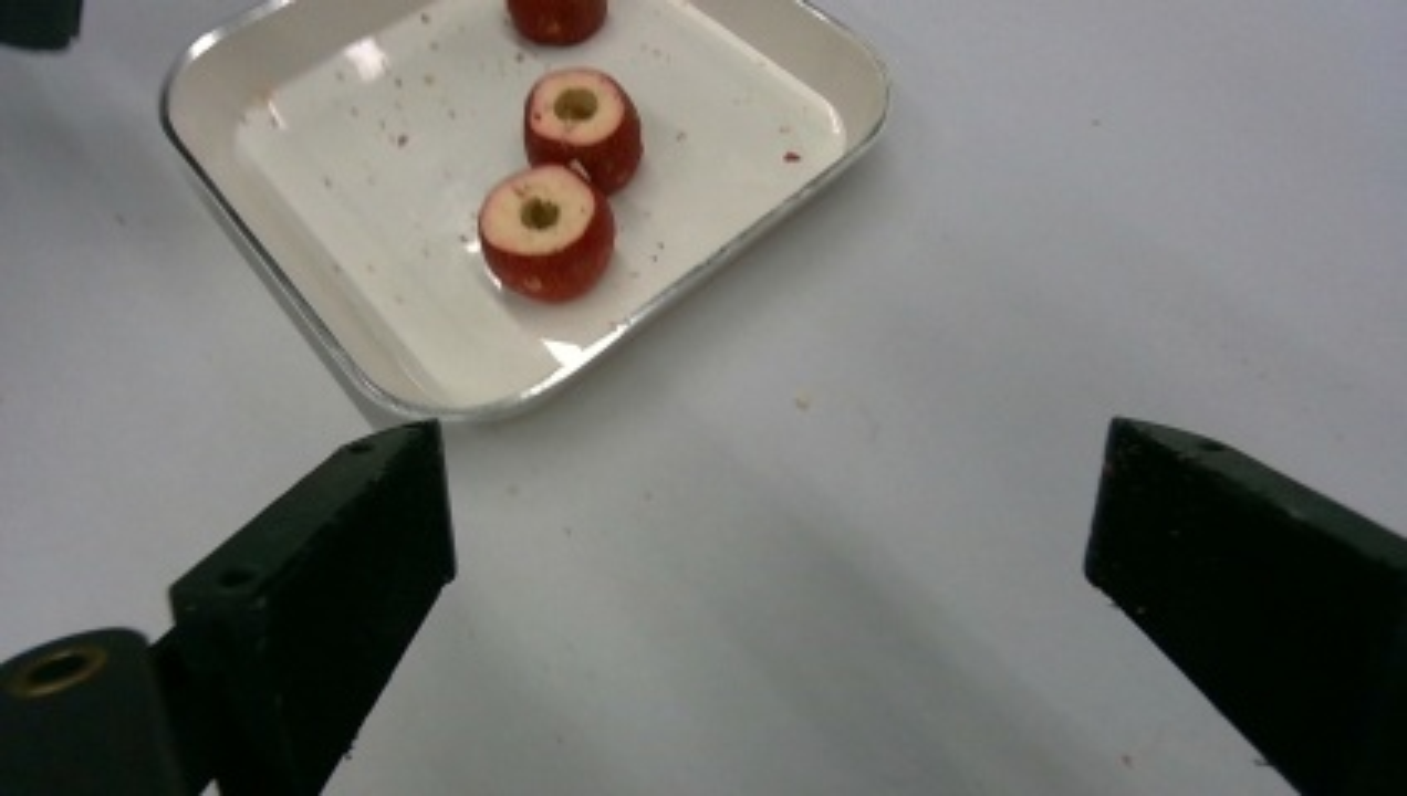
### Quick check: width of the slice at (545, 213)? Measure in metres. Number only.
0.029

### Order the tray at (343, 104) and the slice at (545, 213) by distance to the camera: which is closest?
slice

